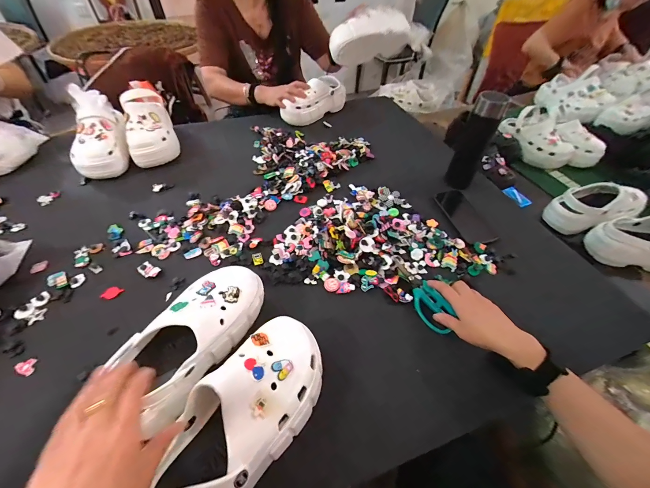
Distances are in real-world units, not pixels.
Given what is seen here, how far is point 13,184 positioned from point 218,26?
2.667 feet

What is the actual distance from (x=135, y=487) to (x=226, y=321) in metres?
0.175

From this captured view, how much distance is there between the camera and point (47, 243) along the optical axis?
55.5 centimetres

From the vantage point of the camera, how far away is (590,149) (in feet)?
3.081

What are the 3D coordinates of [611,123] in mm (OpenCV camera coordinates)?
(1144, -480, 1128)

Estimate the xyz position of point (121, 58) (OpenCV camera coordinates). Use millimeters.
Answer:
(-981, -892, 1359)

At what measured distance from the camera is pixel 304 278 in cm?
51.7

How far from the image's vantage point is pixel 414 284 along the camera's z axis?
0.502m

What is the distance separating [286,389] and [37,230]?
634mm

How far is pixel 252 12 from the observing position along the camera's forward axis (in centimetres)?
99.4

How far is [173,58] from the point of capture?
4.562 ft

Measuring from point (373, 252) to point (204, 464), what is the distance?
39.6 cm

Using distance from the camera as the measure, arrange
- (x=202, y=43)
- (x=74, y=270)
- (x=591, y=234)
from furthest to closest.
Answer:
1. (x=202, y=43)
2. (x=591, y=234)
3. (x=74, y=270)

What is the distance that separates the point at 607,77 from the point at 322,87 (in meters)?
1.565

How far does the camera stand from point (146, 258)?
0.535m

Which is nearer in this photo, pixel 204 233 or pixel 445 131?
pixel 204 233

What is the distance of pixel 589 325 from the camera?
0.544 m

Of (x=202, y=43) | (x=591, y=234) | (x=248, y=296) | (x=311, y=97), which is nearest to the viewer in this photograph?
(x=248, y=296)

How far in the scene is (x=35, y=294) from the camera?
0.481 metres

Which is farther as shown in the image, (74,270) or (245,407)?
(74,270)

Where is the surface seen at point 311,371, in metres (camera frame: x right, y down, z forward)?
(-0.018, 0.161, 0.357)

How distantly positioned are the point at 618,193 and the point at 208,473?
1020 mm
